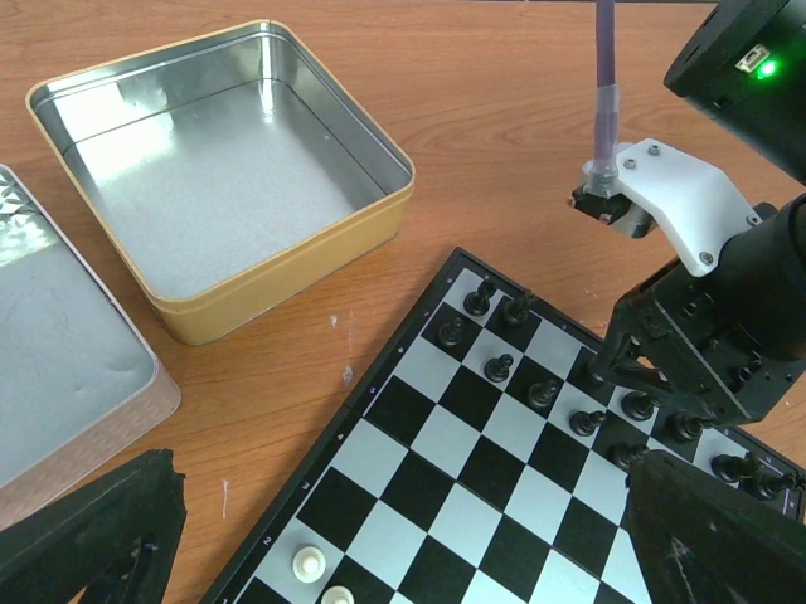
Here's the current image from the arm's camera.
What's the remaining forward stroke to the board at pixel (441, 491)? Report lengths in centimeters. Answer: 13.3cm.
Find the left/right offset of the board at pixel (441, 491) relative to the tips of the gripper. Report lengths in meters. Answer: Right: 0.021m.
